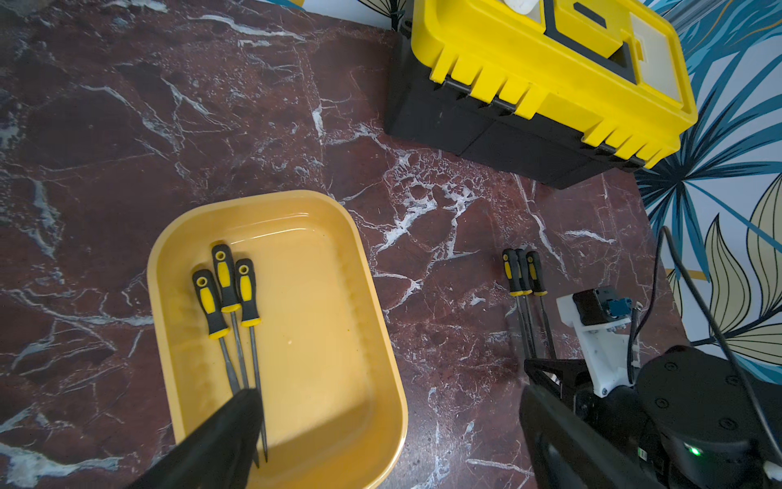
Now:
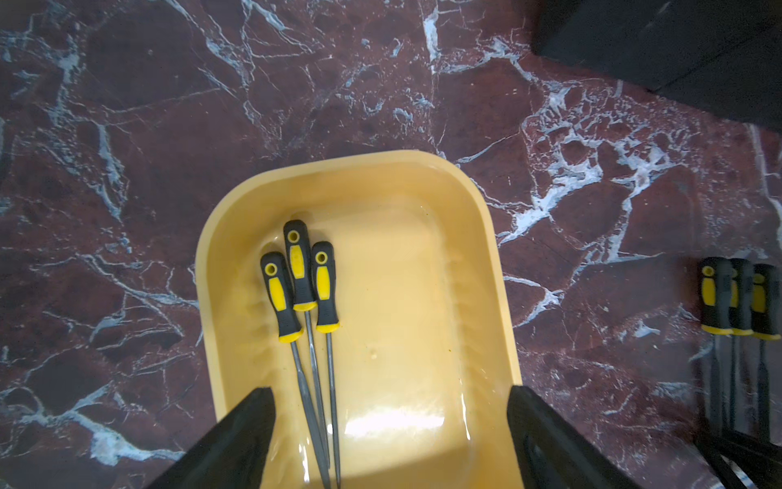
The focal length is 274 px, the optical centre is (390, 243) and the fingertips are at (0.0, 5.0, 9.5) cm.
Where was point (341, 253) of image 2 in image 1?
[259, 265]
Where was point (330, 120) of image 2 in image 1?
[247, 175]
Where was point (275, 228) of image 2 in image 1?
[204, 251]
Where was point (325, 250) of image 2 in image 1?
[246, 264]
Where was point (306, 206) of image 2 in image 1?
[229, 232]
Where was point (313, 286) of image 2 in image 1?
[237, 291]
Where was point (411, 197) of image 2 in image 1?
[309, 222]
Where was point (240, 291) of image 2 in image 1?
[176, 301]
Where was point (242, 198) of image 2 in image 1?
[179, 228]
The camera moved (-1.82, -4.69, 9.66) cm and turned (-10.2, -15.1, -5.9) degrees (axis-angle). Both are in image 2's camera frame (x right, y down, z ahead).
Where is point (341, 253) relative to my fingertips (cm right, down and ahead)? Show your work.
In image 1: (259, 265)
Lens distortion: small
Corrected for the turn = (259, 265) rotated by (10.2, 15.1, 5.9) degrees = (340, 207)
Shift in y = 207 - 253 = -46 px
Pixels from centre = 207 - 243 = -36 px
Depth = (focal length * move down - pixels from centre * move ahead) / shift = (274 * (-4.69) - (-36) * 9.66) / (-46) = (-1285.06 - (-347.76)) / (-46) = -937.3 / (-46) = 20.4 cm
Right of the camera = (x - centre x) * depth / focal length = (341 - 390) * 20.4 / 274 = -3.6 cm
Down from the camera = (y - centre y) * depth / focal length = (253 - 243) * 20.4 / 274 = 0.7 cm
From the fingertips = (right, down, depth) - fingertips = (-3.6, 0.7, 20.4) - (0.0, 5.0, 9.5) = (-3.6, -4.3, 10.9) cm
Between the fingers? no
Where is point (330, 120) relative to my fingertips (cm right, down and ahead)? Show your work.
In image 1: (247, 175)
Lens distortion: small
Corrected for the turn = (247, 175) rotated by (10.2, 15.1, 5.9) degrees = (333, 119)
Shift in x = 333 - 330 = 3 px, too small to triangulate
Estimated depth: about 21.8 cm
Right of the camera: about -4.8 cm
Down from the camera: about -9.1 cm
From the fingertips = (right, down, depth) - fingertips = (-4.8, -9.1, 21.8) - (0.0, 5.0, 9.5) = (-4.8, -14.1, 12.3) cm
Between the fingers? no
